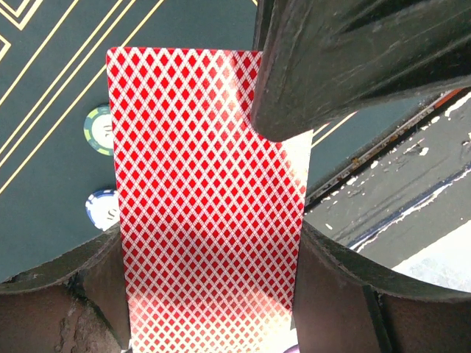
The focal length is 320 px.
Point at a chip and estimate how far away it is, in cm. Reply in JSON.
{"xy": [98, 120], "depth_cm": 24.4}
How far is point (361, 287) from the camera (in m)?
0.069
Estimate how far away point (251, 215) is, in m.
0.107
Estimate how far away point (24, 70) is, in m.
0.232
